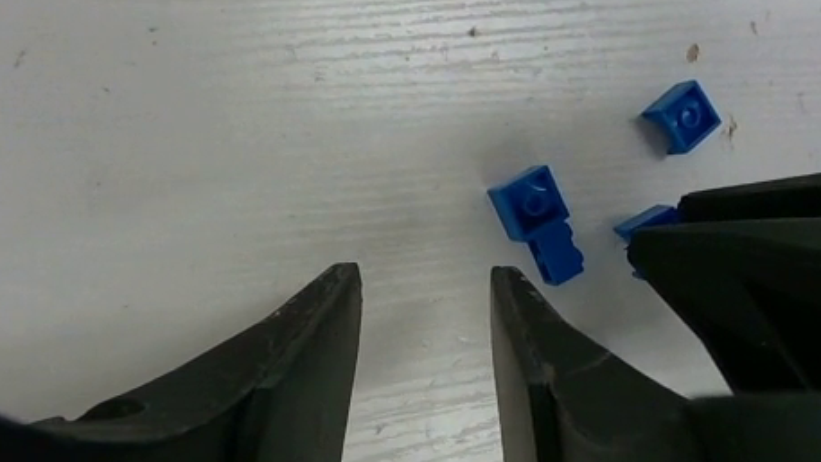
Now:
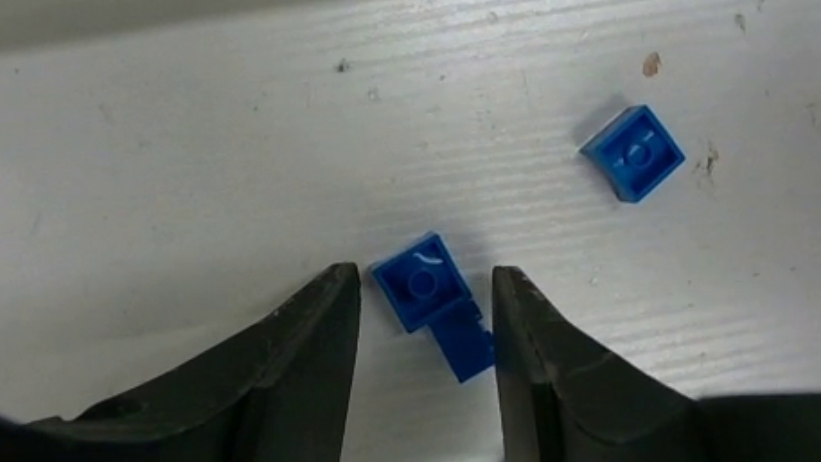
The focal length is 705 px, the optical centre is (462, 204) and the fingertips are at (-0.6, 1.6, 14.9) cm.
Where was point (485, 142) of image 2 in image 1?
[572, 102]
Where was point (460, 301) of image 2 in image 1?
[559, 220]
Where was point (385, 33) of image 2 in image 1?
[506, 9]
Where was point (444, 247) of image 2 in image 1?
[551, 176]
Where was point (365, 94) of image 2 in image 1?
[486, 55]
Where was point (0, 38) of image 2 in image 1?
out of view
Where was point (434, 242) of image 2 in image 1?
[543, 172]
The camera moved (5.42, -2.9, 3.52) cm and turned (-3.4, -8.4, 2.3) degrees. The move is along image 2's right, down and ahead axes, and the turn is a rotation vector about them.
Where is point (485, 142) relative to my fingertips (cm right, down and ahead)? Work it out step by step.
Match in image 1: (572, 102)
Lens distortion: small
Without the rotation = (572, 102) rotated by (3.4, 8.4, -2.3) degrees = (678, 48)
Parallax in x = 678 - 485 = 193 px
Pixels from centre = 678 - 462 = 216 px
Depth = (focal length · move right - pixels from centre · move ahead) / parallax = (705 · 5.42 - 216 · 3.52) / 193 = (3821.1 - 760.32) / 193 = 3060.78 / 193 = 15.9 cm
Right of the camera = (x - centre x) · depth / focal length = (485 - 462) · 15.9 / 705 = 0.5 cm
Down from the camera = (y - centre y) · depth / focal length = (142 - 204) · 15.9 / 705 = -1.4 cm
Offset = (right, down, depth) - fingertips = (0.5, -1.4, 15.9) - (-0.6, 1.6, 14.9) = (1.1, -3.0, 1.0) cm
Is that point where the fingertips would close? no
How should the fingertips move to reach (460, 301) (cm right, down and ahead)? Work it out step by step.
Match in image 1: (559, 220)
Lens distortion: small
Without the rotation = (559, 220) rotated by (3.4, 8.4, -2.3) degrees = (667, 172)
Parallax in x = 667 - 460 = 207 px
Pixels from centre = 667 - 462 = 205 px
Depth = (focal length · move right - pixels from centre · move ahead) / parallax = (705 · 5.42 - 205 · 3.52) / 207 = (3821.1 - 721.6) / 207 = 3099.5 / 207 = 15.0 cm
Right of the camera = (x - centre x) · depth / focal length = (460 - 462) · 15.0 / 705 = 0.0 cm
Down from the camera = (y - centre y) · depth / focal length = (301 - 204) · 15.0 / 705 = 2.1 cm
Offset = (right, down, depth) - fingertips = (0.0, 2.1, 15.0) - (-0.6, 1.6, 14.9) = (0.6, 0.5, 0.1) cm
Is that point where the fingertips would close? yes
